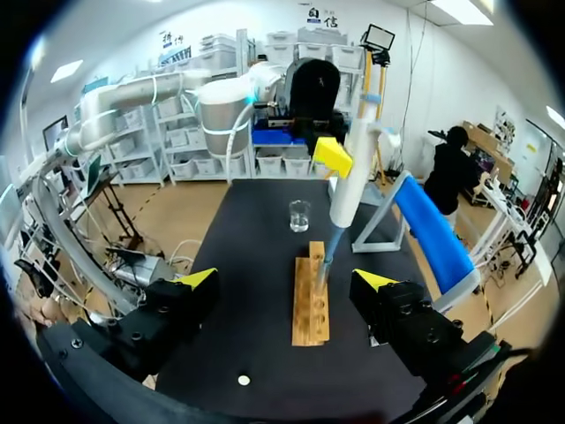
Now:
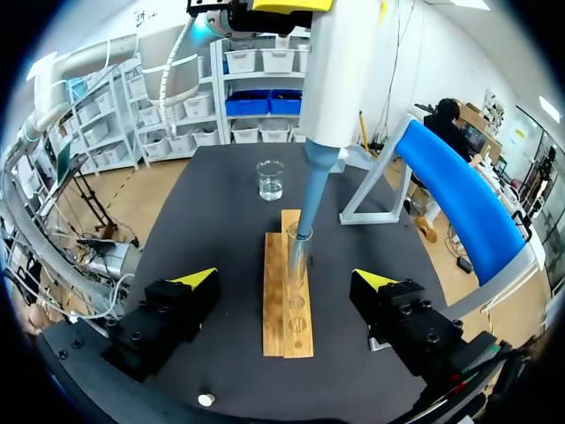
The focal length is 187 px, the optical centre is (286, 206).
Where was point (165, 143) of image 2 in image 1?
[192, 165]
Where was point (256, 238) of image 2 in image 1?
[287, 260]
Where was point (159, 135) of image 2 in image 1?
[186, 156]
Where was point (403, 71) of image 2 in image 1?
[417, 98]
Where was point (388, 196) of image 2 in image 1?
[393, 228]
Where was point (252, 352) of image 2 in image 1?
[283, 343]
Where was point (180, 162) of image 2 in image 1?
[206, 183]
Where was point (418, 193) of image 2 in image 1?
hidden
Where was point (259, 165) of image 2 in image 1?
[291, 204]
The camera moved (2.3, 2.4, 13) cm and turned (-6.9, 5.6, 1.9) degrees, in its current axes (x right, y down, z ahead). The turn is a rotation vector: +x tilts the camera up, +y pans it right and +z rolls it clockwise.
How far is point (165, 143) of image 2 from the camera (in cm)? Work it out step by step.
Match in image 1: (192, 165)
Lens distortion: too large to triangulate
Depth ≈ 178.5 cm
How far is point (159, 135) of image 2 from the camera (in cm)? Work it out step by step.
Match in image 1: (186, 156)
Lens distortion: too large to triangulate
Depth ≈ 192.2 cm
